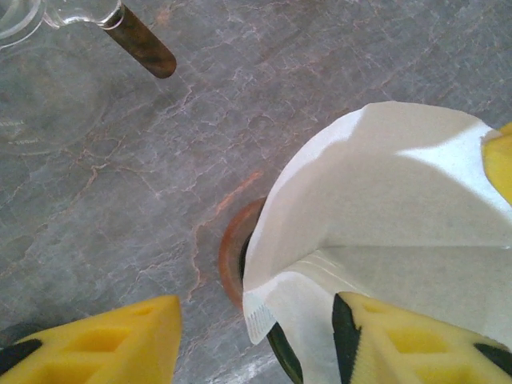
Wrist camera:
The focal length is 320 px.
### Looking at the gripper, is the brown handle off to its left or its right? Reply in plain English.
Left for the brown handle.

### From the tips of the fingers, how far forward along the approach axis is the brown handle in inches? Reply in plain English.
About 5.8 inches along the axis.

